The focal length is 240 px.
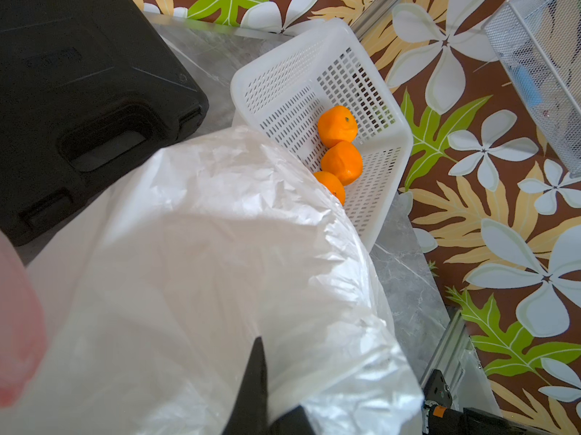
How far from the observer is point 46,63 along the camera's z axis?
0.604 ft

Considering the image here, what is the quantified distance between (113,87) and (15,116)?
0.079m

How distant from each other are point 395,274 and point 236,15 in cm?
57.6

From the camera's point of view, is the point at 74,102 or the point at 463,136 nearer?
the point at 74,102

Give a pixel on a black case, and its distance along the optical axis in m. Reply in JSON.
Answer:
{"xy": [31, 94], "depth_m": 0.174}

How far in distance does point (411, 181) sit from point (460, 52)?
0.903 ft

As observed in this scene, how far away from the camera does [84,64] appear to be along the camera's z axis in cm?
20.3

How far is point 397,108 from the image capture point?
0.504 m

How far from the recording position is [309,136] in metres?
0.474

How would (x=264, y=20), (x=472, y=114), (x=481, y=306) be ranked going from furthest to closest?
(x=481, y=306), (x=472, y=114), (x=264, y=20)

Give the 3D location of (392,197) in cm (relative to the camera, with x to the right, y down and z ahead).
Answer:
(15.6, -2.9, 40.1)

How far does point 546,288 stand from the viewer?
0.565m

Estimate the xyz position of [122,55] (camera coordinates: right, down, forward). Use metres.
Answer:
(-0.169, -0.153, 0.227)

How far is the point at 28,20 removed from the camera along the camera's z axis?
0.183m

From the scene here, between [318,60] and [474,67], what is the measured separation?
325mm

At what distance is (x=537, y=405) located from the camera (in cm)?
63.5

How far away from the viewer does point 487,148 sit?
1.843 feet

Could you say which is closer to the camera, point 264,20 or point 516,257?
point 264,20
